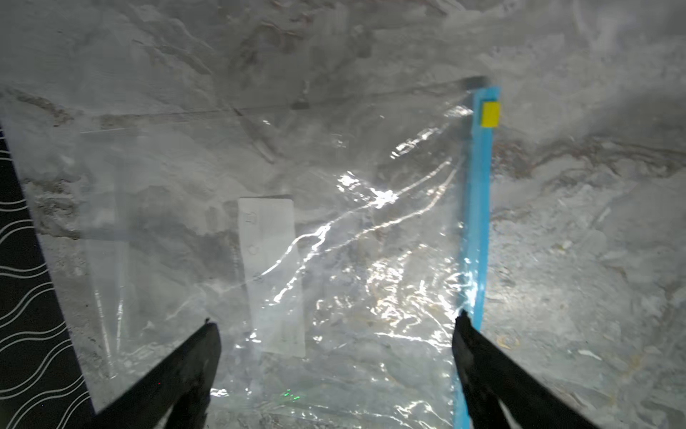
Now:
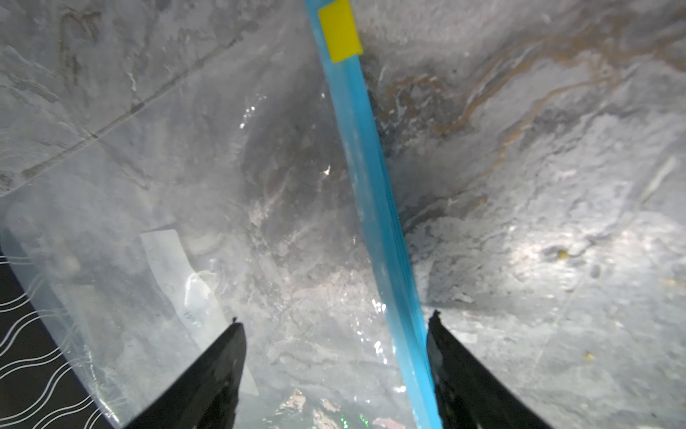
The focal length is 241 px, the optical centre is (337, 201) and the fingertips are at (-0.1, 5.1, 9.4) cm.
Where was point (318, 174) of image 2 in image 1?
[435, 181]
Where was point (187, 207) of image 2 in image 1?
[309, 184]
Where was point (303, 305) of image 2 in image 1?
[385, 272]
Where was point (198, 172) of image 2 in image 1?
[335, 161]
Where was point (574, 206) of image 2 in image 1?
[569, 224]
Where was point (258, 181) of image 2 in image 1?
[387, 177]
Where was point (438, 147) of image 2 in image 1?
[512, 181]
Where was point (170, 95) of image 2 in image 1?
[340, 107]
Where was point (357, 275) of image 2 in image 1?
[440, 251]
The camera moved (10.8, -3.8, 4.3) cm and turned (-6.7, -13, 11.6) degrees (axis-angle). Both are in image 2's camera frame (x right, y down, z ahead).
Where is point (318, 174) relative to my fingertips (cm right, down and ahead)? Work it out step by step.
Same point in image 1: (435, 181)
Lens distortion: small
Without the rotation = (435, 181) rotated by (6.7, 13, -11.6) degrees = (499, 119)
Parallax in x = 499 - 318 = 181 px
Pixels from centre = 499 - 337 = 162 px
Depth = (focal length × move right - pixels from centre × move ahead) / parallax = (241 × 10.8 - 162 × 4.3) / 181 = (2602.8 - 696.6) / 181 = 1906.2 / 181 = 10.5 cm
Right of the camera = (x - centre x) × depth / focal length = (318 - 337) × 10.5 / 241 = -0.8 cm
Down from the camera = (y - centre y) × depth / focal length = (174 - 201) × 10.5 / 241 = -1.2 cm
Offset = (right, down, depth) - fingertips = (-0.8, -1.2, 10.5) - (-0.1, 5.1, 9.4) = (-0.7, -6.3, 1.1) cm
Is that point where the fingertips would close? no
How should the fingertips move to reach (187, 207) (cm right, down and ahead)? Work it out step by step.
Same point in image 1: (309, 184)
Lens distortion: small
Without the rotation = (309, 184) rotated by (6.7, 13, -11.6) degrees = (358, 156)
Parallax in x = 358 - 187 = 171 px
Pixels from centre = 358 - 337 = 21 px
Depth = (focal length × move right - pixels from centre × move ahead) / parallax = (241 × 10.8 - 21 × 4.3) / 171 = (2602.8 - 90.3) / 171 = 2512.5 / 171 = 14.7 cm
Right of the camera = (x - centre x) × depth / focal length = (187 - 337) × 14.7 / 241 = -9.1 cm
Down from the camera = (y - centre y) × depth / focal length = (207 - 201) × 14.7 / 241 = 0.4 cm
Offset = (right, down, depth) - fingertips = (-9.1, 0.4, 14.7) - (-0.1, 5.1, 9.4) = (-9.0, -4.7, 5.3) cm
Is that point where the fingertips would close? no
